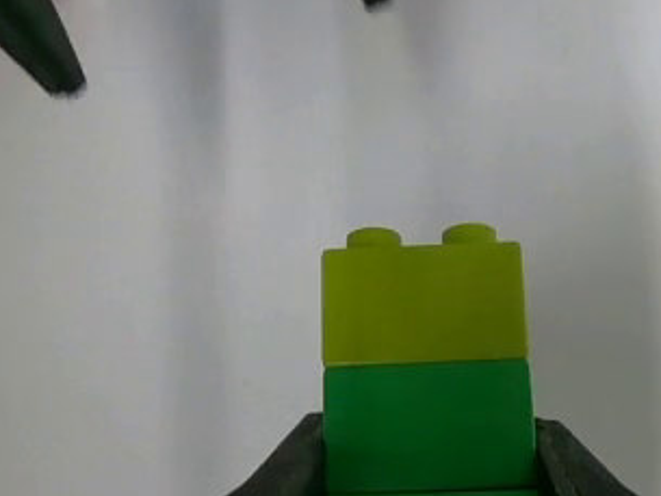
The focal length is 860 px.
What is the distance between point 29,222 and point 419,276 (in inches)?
7.85

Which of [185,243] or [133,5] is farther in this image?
[133,5]

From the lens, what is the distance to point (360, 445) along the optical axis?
0.125m

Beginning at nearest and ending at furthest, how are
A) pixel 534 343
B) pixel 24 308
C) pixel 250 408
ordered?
pixel 534 343
pixel 250 408
pixel 24 308

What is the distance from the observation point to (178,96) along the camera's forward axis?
0.952 ft

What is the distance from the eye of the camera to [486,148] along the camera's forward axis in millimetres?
254

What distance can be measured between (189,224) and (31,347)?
66mm

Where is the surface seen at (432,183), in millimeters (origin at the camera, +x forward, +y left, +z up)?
(257, -31, 19)

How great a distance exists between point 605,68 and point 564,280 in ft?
0.212

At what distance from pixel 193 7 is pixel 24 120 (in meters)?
0.069

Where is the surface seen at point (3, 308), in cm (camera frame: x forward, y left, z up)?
(29.4, 10.6, -2.0)

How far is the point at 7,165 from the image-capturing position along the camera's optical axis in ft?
1.001

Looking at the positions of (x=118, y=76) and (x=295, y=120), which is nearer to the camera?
(x=295, y=120)

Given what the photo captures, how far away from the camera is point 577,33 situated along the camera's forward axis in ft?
0.829

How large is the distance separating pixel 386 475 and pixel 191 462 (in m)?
0.151

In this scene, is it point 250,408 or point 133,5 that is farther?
point 133,5

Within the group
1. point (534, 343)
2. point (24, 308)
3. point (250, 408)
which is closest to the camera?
point (534, 343)

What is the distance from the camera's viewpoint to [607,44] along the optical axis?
0.249 meters

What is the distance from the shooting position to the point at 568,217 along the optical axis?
242 millimetres

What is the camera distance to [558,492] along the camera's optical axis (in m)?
0.105

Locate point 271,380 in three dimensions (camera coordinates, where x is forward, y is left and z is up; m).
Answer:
(0.259, 0.017, -0.040)

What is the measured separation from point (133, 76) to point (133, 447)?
0.121 m

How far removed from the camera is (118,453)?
0.885 ft
